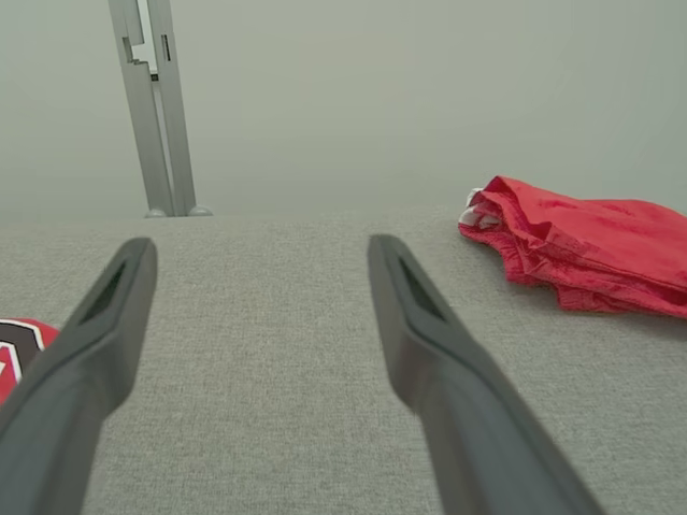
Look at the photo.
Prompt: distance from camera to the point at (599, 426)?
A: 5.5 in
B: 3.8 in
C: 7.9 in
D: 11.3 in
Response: D

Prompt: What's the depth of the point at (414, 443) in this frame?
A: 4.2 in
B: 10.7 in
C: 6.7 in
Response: B

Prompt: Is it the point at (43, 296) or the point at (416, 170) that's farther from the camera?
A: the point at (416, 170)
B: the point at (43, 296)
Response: A

